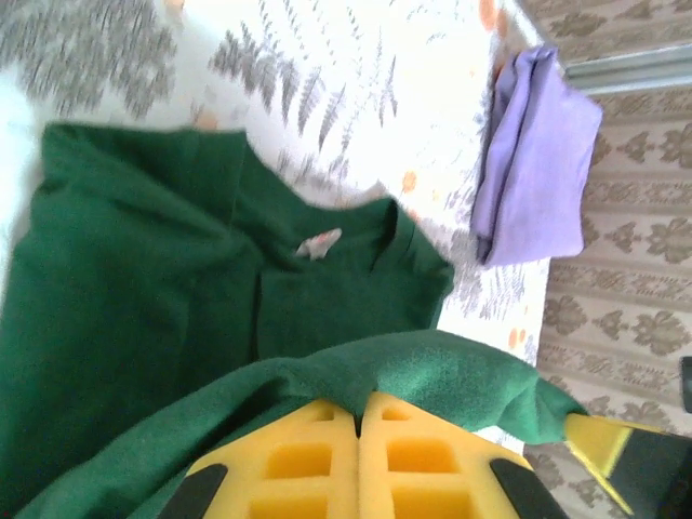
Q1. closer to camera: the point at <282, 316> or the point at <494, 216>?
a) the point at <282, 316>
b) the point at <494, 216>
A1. a)

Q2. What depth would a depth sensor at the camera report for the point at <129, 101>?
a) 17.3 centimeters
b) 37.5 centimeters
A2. a)

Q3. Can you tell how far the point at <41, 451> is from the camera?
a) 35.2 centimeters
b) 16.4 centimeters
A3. b)

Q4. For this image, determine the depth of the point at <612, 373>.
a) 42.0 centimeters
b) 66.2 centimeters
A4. b)

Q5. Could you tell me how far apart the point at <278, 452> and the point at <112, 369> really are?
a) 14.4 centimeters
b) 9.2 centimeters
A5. a)

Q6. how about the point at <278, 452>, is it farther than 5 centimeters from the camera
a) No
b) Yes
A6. b)

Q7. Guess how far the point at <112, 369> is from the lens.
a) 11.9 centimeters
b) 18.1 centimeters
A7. b)

